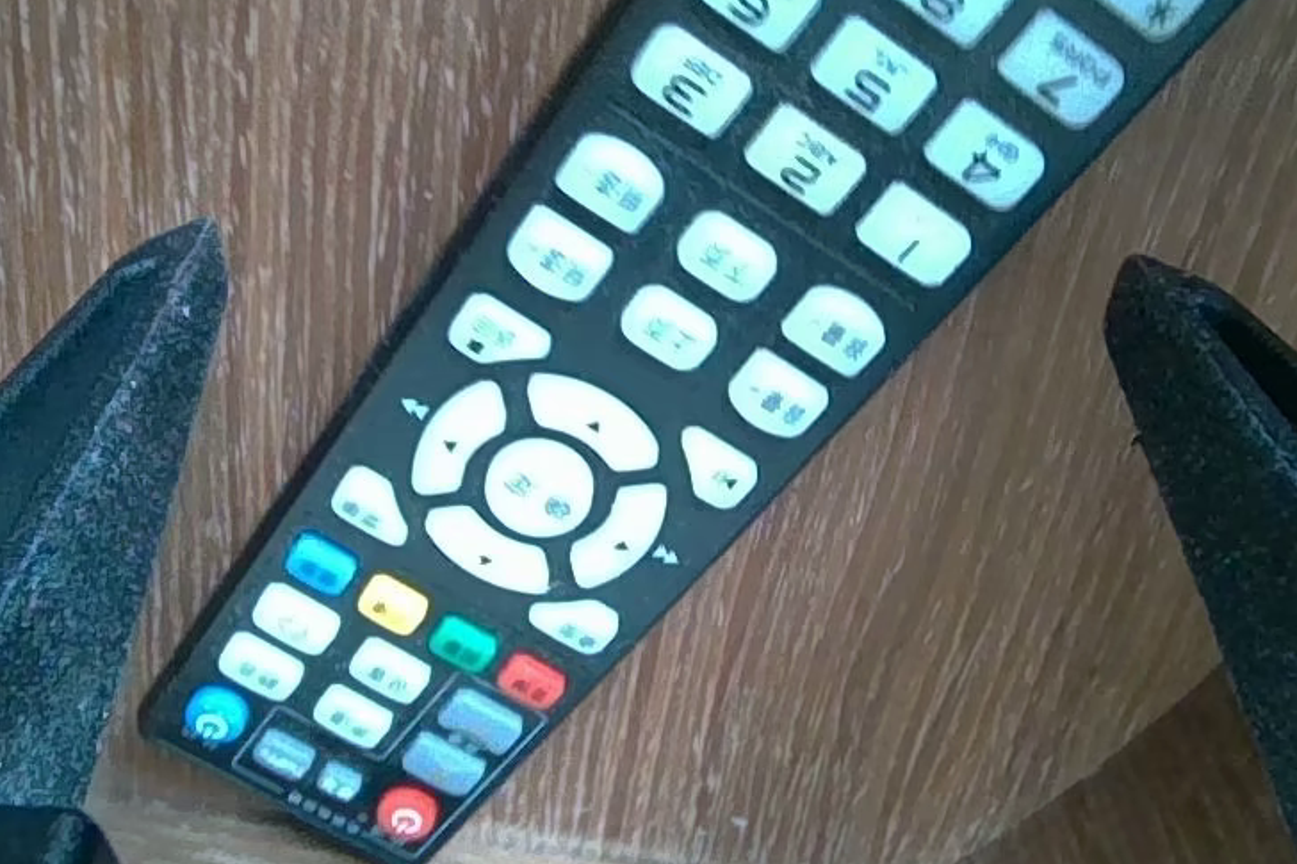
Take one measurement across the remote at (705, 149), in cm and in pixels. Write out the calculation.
True size: about 4.7 cm
Edge pixels: (589, 41), (915, 345)
Apparent size = sqrt((915 - 589)^2 + (345 - 41)^2) = 446 px
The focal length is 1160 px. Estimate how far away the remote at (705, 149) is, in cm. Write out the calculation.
Depth = focal length * true size / apparent size = 1160 * 4.7 / 446 = 12.2 cm
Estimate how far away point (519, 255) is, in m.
0.124
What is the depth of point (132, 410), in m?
0.093
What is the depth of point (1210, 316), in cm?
9.9
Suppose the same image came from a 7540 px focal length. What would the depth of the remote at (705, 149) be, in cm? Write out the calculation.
Depth = focal length * true size / apparent size = 7540 * 4.7 / 446 = 79.5 cm
